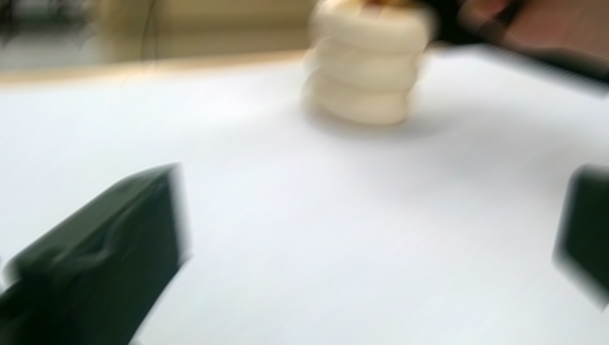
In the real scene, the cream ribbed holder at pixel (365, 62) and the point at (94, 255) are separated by 279 millimeters, point to point.
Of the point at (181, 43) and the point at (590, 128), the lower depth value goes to the point at (590, 128).
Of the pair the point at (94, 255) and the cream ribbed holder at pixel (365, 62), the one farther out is the cream ribbed holder at pixel (365, 62).
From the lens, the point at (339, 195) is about 256 millimeters away.
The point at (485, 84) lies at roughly 508 millimeters from the camera.
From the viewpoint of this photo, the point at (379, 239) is 222 millimeters away.
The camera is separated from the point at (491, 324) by 176 millimeters.
